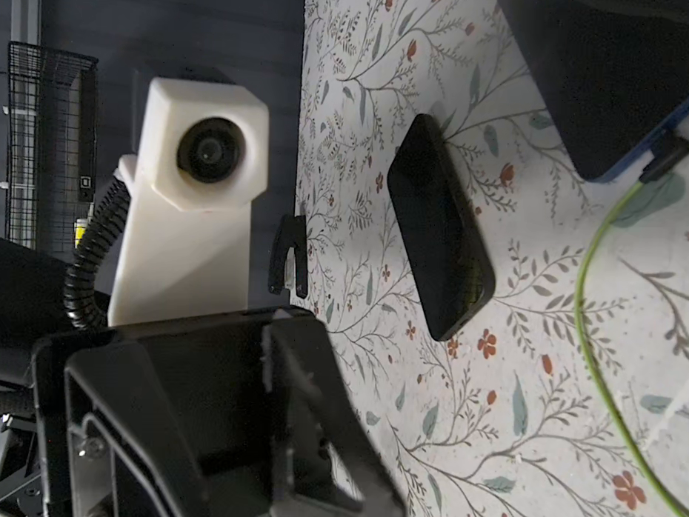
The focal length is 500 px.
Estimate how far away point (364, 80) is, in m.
0.49
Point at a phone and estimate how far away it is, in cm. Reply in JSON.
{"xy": [452, 269], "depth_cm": 32.2}
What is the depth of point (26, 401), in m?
0.20
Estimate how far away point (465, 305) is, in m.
0.31
